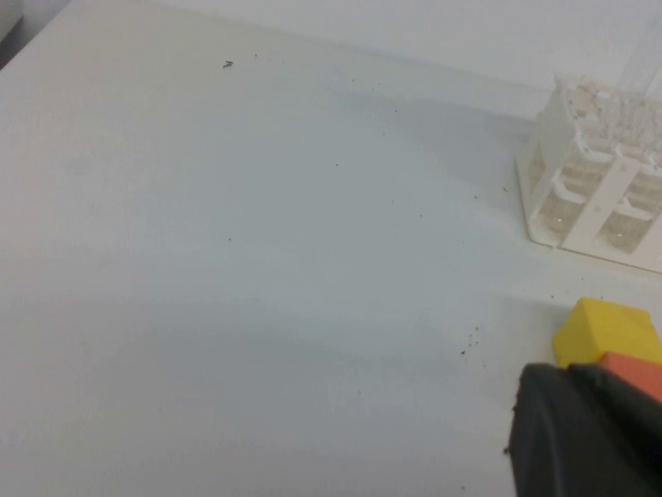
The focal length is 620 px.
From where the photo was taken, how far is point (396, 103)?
483mm

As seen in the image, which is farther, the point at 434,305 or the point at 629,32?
the point at 629,32

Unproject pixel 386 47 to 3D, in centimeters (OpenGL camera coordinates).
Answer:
(5.4, 18.4, -55.2)

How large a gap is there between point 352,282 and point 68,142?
0.192 metres

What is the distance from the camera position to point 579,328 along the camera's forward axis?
0.284 meters

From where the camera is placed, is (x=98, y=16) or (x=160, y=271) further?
(x=98, y=16)

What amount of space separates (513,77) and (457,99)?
0.079 metres

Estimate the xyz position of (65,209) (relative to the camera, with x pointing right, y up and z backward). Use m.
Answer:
(-0.132, 0.024, -0.323)

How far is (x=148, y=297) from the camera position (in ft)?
0.927

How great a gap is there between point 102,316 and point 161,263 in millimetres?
42

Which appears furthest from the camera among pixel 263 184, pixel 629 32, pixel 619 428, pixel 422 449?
pixel 629 32

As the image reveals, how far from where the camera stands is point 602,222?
35.8cm

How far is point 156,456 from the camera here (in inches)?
8.80

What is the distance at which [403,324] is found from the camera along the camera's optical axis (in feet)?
0.968

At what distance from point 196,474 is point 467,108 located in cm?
37.2

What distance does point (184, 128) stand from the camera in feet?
1.319

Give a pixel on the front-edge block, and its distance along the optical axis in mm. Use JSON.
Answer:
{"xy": [605, 331], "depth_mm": 274}

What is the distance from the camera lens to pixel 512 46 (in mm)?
538
